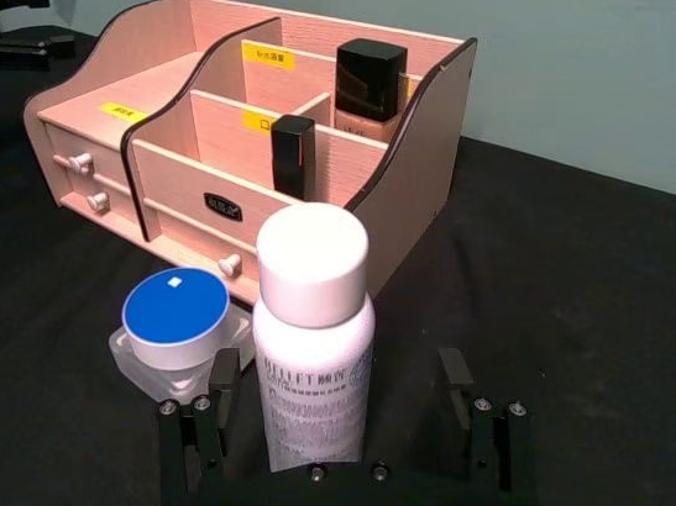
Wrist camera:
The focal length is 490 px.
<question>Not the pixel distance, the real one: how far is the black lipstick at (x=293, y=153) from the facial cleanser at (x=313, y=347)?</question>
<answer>Approximately 13.2 cm.</answer>
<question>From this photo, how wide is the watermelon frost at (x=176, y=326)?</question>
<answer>Approximately 5.0 cm.</answer>
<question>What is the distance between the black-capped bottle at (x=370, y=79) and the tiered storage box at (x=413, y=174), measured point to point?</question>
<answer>Approximately 6.5 cm.</answer>
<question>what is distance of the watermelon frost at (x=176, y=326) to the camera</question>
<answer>Approximately 23.5 cm.</answer>
